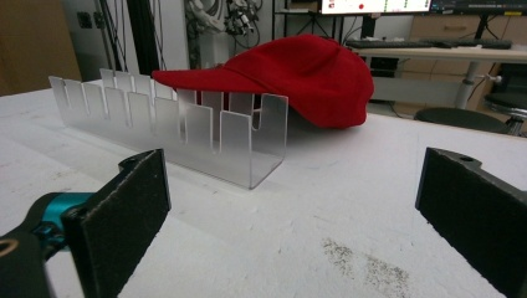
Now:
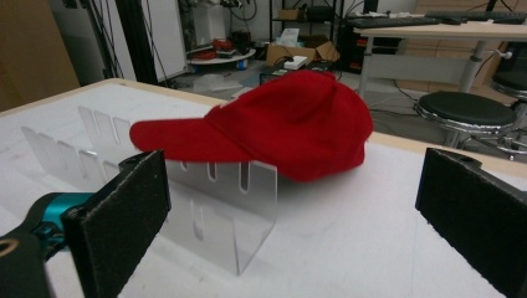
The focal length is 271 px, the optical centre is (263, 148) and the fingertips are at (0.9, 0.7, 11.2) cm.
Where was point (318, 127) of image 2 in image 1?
[324, 77]
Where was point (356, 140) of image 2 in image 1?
[358, 89]
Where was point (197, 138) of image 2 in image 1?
[214, 76]
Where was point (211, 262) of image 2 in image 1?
[224, 181]
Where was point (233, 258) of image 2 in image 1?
[247, 175]
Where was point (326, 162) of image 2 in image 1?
[332, 100]
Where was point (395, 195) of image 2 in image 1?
[396, 146]
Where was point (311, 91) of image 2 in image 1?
[317, 47]
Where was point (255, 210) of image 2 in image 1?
[265, 150]
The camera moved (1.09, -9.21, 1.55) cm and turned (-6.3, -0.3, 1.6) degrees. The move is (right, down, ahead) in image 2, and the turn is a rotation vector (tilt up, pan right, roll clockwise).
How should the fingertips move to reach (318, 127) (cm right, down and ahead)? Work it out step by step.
In image 1: (324, 77)
Lens distortion: small
Without the rotation = (324, 77) rotated by (6.3, 0.3, -1.6) degrees = (325, 42)
Disparity in y = 42 - 127 = -85 px
Pixels from centre = 42 - 148 = -106 px
Depth = (focal length * move down - pixels from centre * move ahead) / disparity = (271 * (-9.21) - (-106) * 1.55) / (-85) = (-2495.91 - (-164.3)) / (-85) = -2331.61 / (-85) = 27.4 cm
Right of the camera = (x - centre x) * depth / focal length = (318 - 263) * 27.4 / 271 = 5.6 cm
Down from the camera = (y - centre y) * depth / focal length = (127 - 148) * 27.4 / 271 = -2.1 cm
From the fingertips = (right, down, depth) - fingertips = (5.6, -2.1, 27.4) - (0.9, 0.7, 11.2) = (4.7, -2.8, 16.2) cm
If I closed now, would that point be between the fingertips? no
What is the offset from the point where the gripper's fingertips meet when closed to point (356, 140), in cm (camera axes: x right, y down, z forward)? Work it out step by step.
In image 1: (358, 89)
Lens distortion: small
Without the rotation = (358, 89) rotated by (6.3, 0.3, -1.6) degrees = (360, 54)
Disparity in y = 54 - 140 = -86 px
Pixels from centre = 54 - 148 = -94 px
Depth = (focal length * move down - pixels from centre * move ahead) / disparity = (271 * (-9.21) - (-94) * 1.55) / (-86) = (-2495.91 - (-145.7)) / (-86) = -2350.21 / (-86) = 27.3 cm
Right of the camera = (x - centre x) * depth / focal length = (356 - 263) * 27.3 / 271 = 9.4 cm
Down from the camera = (y - centre y) * depth / focal length = (140 - 148) * 27.3 / 271 = -0.8 cm
From the fingertips = (right, down, depth) - fingertips = (9.4, -0.8, 27.3) - (0.9, 0.7, 11.2) = (8.5, -1.5, 16.1) cm
If I closed now, would that point be between the fingertips? no
